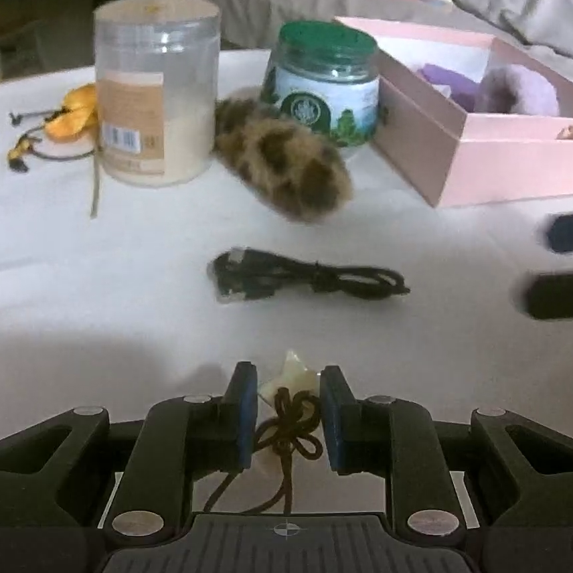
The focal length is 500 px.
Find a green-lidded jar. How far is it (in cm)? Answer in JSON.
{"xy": [322, 78], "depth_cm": 29.5}
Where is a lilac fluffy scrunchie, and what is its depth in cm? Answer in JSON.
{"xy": [511, 88], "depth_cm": 32.1}
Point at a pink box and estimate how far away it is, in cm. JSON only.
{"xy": [459, 157], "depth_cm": 28.7}
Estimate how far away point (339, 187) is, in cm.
26.0
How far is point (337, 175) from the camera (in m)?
0.258
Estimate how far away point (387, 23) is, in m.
0.417
